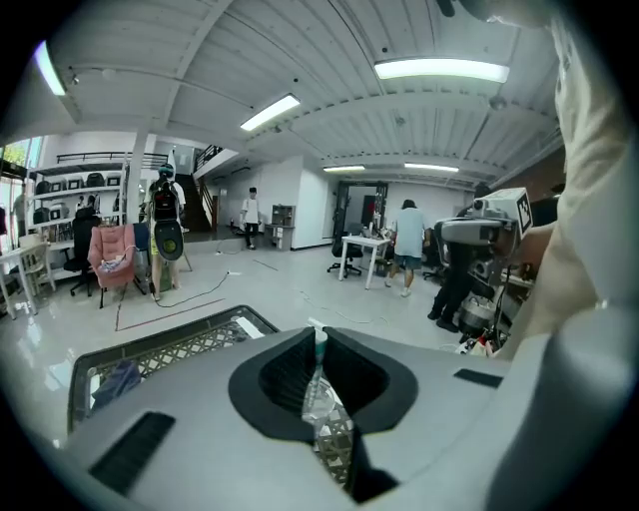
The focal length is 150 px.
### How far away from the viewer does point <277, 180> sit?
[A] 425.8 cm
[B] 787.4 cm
A

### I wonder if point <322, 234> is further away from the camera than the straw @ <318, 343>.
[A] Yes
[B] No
A

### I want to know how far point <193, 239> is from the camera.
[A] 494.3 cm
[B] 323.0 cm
B

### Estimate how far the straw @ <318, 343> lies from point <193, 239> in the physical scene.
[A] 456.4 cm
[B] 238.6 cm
A

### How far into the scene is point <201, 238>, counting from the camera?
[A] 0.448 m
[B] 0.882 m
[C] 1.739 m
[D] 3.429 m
D

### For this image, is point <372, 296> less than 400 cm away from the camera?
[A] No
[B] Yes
B

